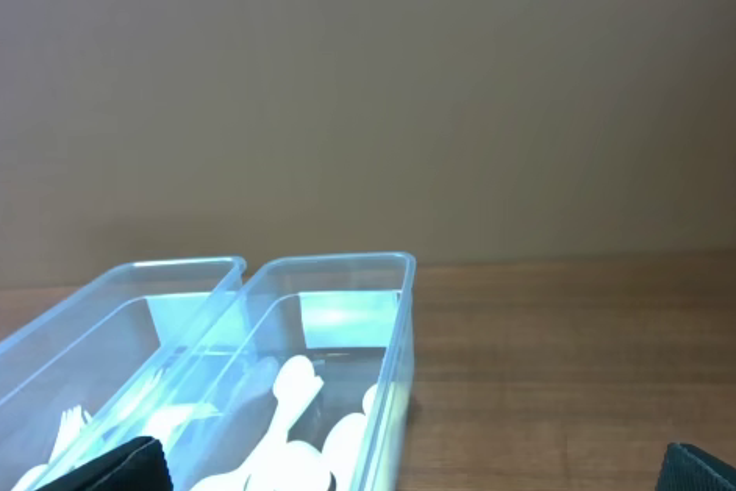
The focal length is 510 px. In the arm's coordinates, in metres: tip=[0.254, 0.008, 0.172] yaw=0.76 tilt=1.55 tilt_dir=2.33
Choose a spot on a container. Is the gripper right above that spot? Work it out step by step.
Container: at (110, 338)
Spot straight below the gripper: below the image
Offset right in the image ≈ -0.278 m
Offset up in the image ≈ 0.297 m
Image right, in the arm's axes = (cos(yaw), sin(yaw)) = (cos(0.76), sin(0.76)) = (0.725, 0.689)
Image up, in the arm's axes = (-sin(yaw), cos(yaw)) = (-0.689, 0.725)
Move = offset right × image right + offset up × image up = -0.278 × (0.725, 0.689) + 0.297 × (-0.689, 0.725) = (-0.406, 0.024) m
Target = tip + move = (0.254, 0.008) + (-0.406, 0.024) = (-0.152, 0.032) m
Length of the move = √((-0.406)² + 0.024²) = 0.407 m
Lined up (within 0.02 m)? 0.407 ≥ 0.02, so no
